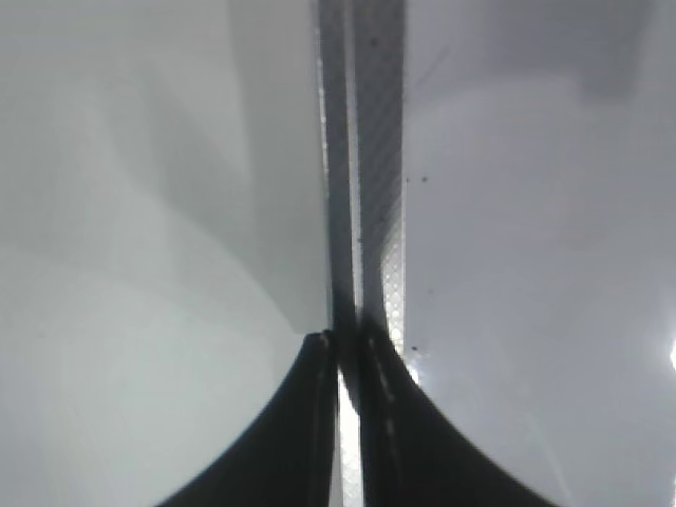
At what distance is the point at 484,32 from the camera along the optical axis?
0.106m

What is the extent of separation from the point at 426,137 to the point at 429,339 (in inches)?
2.08

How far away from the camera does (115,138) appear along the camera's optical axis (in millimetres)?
110

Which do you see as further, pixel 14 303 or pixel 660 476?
pixel 660 476

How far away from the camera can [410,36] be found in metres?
0.105

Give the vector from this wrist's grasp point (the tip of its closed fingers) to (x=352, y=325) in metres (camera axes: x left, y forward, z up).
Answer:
(-0.001, 0.009, 0.013)

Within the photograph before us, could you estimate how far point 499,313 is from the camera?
133mm

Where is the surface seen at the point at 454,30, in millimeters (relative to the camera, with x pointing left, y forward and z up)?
(-23, 105, 42)

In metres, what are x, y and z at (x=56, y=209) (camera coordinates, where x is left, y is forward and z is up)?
(0.062, 0.115, 0.006)

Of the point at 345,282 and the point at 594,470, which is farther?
the point at 594,470

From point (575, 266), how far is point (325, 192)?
6.4 cm

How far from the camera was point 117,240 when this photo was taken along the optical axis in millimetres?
119

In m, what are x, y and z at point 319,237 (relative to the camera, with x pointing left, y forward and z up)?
(0.004, 0.125, 0.000)

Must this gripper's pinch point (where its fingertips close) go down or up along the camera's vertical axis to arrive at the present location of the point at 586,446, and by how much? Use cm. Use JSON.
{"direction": "down", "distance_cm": 2.6}

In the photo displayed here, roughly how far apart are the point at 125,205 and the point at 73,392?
2.14 inches

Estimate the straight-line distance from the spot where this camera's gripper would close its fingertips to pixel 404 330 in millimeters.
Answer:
22

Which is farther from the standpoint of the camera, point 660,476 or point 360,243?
point 660,476

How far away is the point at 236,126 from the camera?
110mm

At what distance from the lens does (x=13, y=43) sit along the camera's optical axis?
10.2 cm

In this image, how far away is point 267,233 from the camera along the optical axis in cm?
12.0

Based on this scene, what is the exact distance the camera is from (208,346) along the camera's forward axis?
131 mm

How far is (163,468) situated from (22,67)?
0.107 m

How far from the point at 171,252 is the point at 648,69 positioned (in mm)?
111

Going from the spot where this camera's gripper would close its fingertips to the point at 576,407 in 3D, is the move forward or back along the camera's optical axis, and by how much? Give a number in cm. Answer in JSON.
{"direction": "forward", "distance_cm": 2.7}

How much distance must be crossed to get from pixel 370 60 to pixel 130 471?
12.6 cm
